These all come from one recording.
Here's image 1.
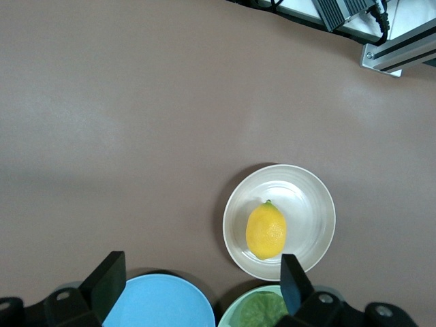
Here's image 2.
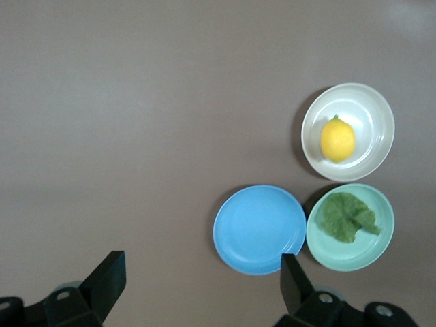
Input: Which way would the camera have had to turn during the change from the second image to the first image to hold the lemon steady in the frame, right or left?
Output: left
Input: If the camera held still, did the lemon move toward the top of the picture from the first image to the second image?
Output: yes
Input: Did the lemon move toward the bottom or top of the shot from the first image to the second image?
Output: top
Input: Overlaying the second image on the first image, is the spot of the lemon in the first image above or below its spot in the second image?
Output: below
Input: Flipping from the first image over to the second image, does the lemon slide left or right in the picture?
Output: right
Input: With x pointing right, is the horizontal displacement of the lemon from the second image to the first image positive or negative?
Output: negative
